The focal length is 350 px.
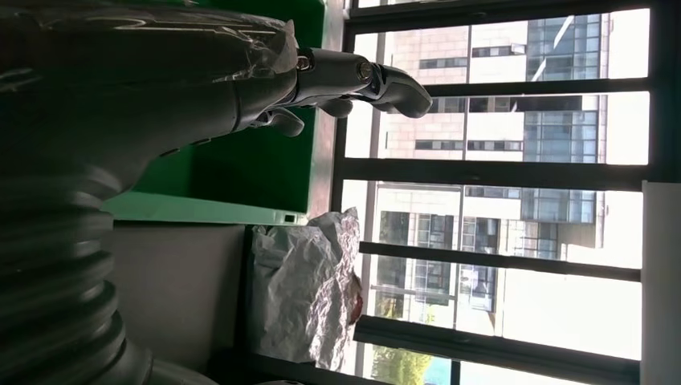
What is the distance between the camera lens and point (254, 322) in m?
0.374

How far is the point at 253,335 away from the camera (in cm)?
37.2

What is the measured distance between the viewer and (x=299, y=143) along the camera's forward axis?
36.1cm

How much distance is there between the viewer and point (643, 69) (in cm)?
136.1
